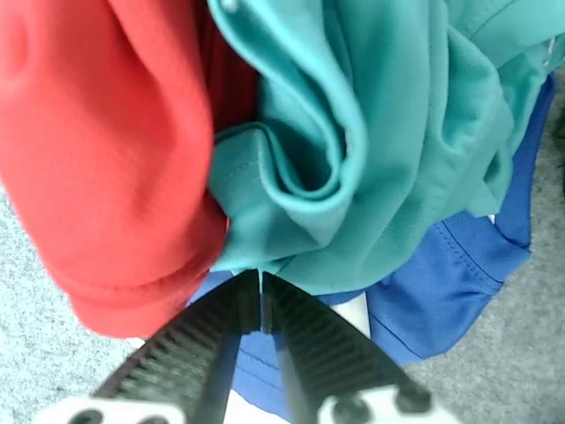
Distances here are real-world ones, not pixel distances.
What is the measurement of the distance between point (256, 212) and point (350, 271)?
0.119ft

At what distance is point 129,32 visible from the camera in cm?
6.5

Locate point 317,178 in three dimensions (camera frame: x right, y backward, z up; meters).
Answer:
(0.010, -0.107, 0.009)

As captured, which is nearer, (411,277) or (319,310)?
(319,310)

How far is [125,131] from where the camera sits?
0.228 ft

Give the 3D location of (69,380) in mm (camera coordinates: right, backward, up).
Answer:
(-144, -272, -114)

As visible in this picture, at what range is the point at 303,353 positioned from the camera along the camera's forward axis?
92 mm

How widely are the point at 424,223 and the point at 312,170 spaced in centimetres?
4.5

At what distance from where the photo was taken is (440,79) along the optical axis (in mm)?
121

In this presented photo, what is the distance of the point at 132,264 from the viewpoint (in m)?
0.08

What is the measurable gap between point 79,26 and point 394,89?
0.07 m

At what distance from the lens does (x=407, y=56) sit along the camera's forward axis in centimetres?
9.8

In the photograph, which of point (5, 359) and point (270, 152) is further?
point (5, 359)

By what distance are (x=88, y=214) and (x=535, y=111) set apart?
0.651 feet

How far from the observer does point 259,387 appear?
0.15 m

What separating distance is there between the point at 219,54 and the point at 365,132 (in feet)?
0.17

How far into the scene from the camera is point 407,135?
10.9 centimetres

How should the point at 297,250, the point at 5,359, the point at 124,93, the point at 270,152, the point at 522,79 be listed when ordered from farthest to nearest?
the point at 5,359
the point at 522,79
the point at 297,250
the point at 270,152
the point at 124,93

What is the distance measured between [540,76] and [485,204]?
0.06m

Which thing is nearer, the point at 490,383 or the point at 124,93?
the point at 124,93

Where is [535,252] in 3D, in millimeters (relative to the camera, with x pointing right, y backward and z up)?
(131, -206, -20)

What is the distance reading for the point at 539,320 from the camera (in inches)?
8.31

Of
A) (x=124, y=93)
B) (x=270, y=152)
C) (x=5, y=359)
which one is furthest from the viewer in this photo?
(x=5, y=359)
